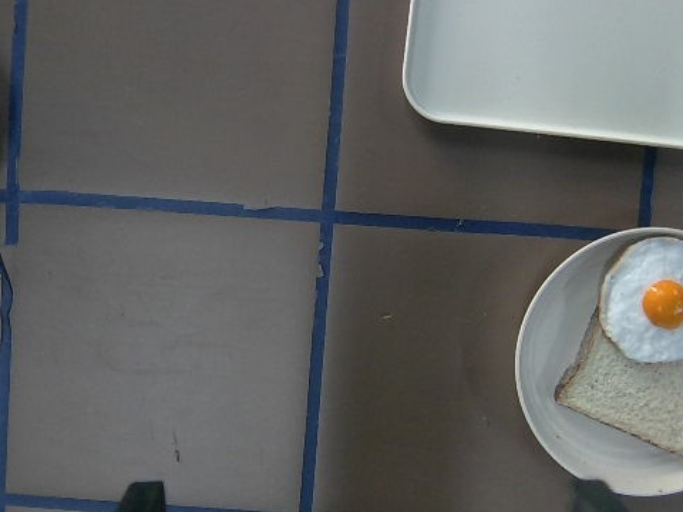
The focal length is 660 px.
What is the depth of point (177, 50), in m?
0.497
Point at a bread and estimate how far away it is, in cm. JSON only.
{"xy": [658, 401], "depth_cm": 49.0}
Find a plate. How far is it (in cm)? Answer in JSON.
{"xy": [592, 450], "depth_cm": 50.2}
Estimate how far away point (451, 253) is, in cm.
50.4
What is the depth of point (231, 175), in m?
0.503
